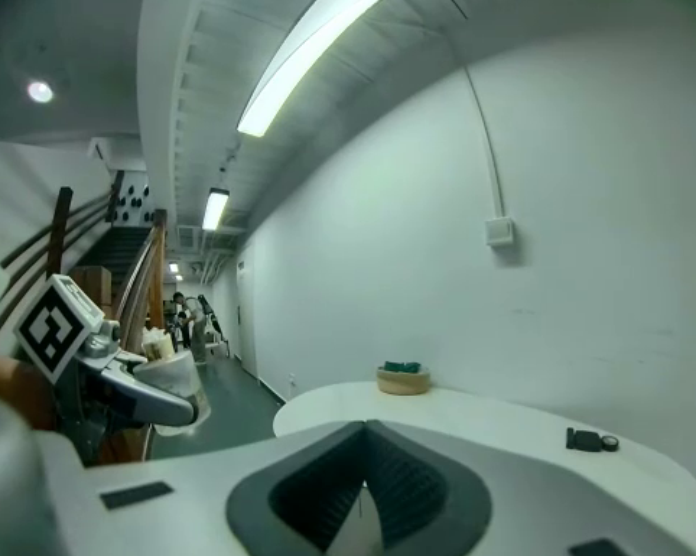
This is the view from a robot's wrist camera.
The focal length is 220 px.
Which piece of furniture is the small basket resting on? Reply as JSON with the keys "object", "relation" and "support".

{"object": "basket", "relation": "on", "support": "table"}

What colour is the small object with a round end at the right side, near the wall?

Black

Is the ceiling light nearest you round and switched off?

No, the nearest big ceiling light is a long strip, and it's switched on.

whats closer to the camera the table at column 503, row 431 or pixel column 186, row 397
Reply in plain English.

Measured from the camera, the closer of the table at column 503, row 431 and pixel column 186, row 397 is pixel column 186, row 397.

